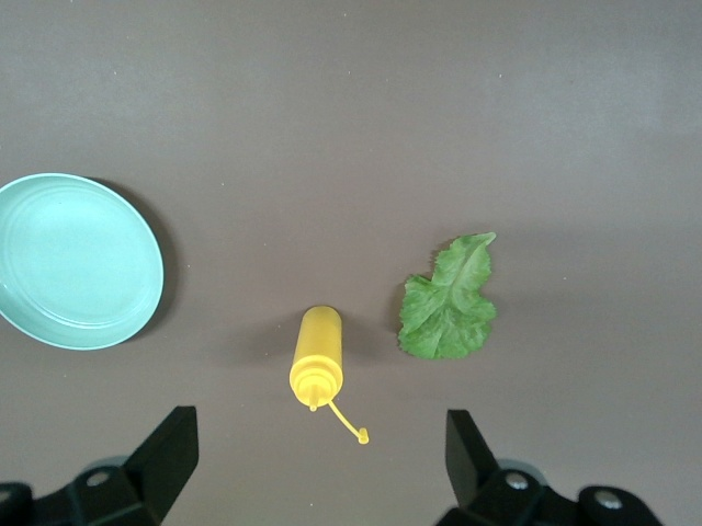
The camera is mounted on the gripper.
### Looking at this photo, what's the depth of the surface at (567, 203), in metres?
0.482m

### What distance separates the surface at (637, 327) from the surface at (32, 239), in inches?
28.4in

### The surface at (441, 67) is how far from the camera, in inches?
17.3in

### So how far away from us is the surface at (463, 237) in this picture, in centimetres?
48.6cm

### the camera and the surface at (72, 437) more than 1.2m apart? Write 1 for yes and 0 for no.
0

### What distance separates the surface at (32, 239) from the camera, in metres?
0.464m

